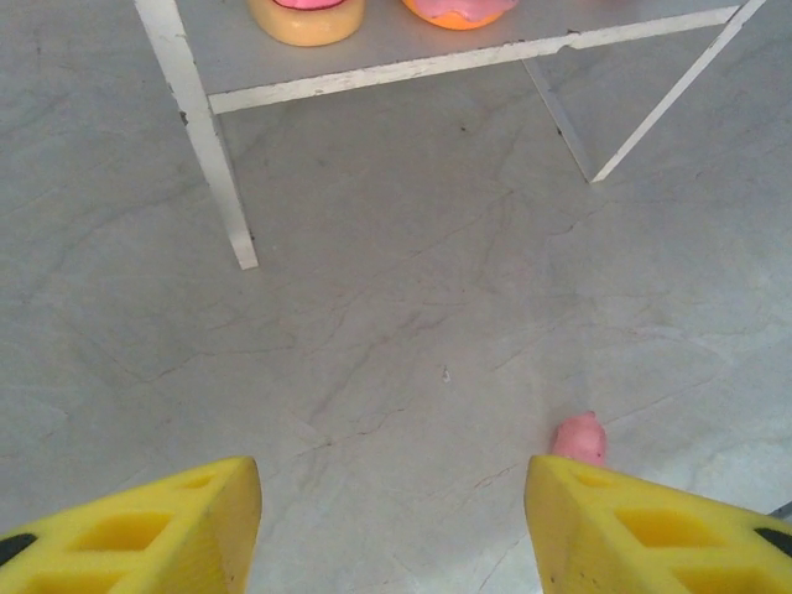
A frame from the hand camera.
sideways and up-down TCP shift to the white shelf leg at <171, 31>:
Left by 7.1cm and up by 8.2cm
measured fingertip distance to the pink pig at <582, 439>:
24.5cm
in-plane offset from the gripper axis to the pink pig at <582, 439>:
Right by 12.0cm and down by 13.8cm
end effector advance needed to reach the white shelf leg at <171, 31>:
11.1cm
